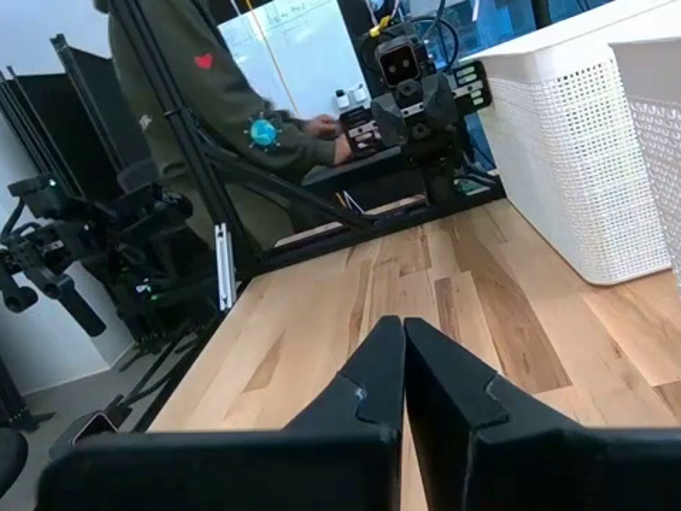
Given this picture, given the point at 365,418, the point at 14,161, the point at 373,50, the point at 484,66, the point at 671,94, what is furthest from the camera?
the point at 14,161

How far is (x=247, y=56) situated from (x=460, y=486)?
3624 mm

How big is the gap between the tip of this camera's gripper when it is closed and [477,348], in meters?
0.313

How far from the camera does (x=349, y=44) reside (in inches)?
126.78

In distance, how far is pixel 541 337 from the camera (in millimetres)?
377

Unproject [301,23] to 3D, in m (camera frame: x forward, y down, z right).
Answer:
(3.207, -1.606, -0.266)

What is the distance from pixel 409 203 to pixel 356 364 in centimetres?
74.0

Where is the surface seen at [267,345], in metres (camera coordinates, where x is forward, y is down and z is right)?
(0.562, 0.109, -0.087)

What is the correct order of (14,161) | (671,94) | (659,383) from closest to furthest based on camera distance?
(671,94), (659,383), (14,161)

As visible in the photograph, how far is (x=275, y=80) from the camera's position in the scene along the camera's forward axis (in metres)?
3.353

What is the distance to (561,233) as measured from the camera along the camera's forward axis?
0.441m

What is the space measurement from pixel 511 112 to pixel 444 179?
0.297 metres

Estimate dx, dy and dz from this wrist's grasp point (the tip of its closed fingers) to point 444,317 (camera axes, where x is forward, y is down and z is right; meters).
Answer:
(0.356, 0.044, 0.090)

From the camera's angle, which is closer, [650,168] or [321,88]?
[650,168]

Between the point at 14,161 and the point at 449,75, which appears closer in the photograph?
the point at 449,75

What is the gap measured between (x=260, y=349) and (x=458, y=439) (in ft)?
1.682

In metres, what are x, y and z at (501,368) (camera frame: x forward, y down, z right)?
(0.363, 0.090, 0.129)

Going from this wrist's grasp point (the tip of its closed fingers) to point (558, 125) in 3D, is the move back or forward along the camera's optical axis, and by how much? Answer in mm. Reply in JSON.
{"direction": "forward", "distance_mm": 236}

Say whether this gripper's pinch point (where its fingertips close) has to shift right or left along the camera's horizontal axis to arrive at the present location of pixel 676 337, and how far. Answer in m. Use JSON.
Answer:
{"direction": "right", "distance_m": 0.226}

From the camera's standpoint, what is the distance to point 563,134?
1.132 ft

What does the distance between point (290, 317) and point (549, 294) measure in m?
0.325

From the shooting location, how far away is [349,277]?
2.166 feet

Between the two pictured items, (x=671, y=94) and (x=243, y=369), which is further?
(x=243, y=369)

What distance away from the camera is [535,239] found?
0.549 meters

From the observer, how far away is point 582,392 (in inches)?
12.11

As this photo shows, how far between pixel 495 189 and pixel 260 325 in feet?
1.362

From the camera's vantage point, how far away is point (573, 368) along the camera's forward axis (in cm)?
33.1
